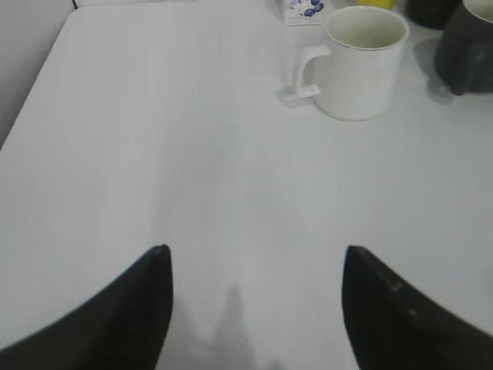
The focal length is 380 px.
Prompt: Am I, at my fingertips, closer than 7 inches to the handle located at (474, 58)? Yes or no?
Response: no

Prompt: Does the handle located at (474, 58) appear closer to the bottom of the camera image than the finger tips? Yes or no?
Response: no

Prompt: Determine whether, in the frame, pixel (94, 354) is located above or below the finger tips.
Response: below

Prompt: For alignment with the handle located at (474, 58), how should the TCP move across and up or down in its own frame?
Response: right: 9.0 inches, up: 1.6 inches

